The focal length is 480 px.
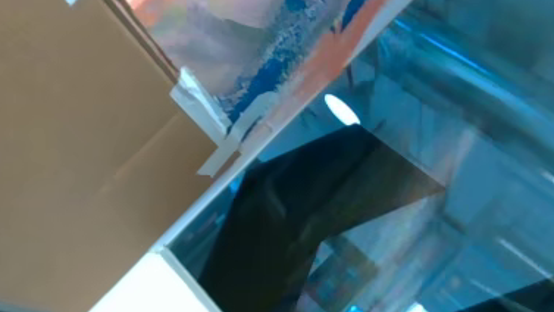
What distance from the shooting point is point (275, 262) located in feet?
2.796

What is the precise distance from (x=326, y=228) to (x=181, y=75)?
38.7 cm

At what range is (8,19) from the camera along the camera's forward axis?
1.469ft

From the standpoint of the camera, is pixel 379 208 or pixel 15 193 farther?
pixel 379 208

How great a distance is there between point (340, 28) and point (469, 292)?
1.620 ft

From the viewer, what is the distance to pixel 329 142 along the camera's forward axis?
959 mm

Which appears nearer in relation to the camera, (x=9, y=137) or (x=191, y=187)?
(x=9, y=137)

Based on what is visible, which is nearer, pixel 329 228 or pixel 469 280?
pixel 469 280

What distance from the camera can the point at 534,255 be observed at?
796 millimetres

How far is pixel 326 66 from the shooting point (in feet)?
3.006

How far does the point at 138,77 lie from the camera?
609 mm

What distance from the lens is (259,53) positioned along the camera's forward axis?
2.493 ft

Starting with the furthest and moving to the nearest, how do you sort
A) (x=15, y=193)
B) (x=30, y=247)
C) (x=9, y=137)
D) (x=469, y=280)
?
(x=469, y=280) > (x=30, y=247) > (x=15, y=193) > (x=9, y=137)

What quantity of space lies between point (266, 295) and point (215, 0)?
1.613 feet

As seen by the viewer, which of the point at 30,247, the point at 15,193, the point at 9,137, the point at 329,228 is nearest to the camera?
the point at 9,137

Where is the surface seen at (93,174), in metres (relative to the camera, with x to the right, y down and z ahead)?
(-0.259, 0.026, 0.651)

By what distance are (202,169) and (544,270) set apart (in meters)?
0.580

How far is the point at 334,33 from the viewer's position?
0.870 meters

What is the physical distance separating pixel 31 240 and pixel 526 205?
795 millimetres

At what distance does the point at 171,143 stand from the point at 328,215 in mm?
322

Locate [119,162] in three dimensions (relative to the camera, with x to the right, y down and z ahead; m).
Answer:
(-0.228, 0.010, 0.676)

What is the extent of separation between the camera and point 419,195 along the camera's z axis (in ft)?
2.861

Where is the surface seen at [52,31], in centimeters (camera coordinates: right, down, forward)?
(-23.6, -13.0, 48.7)
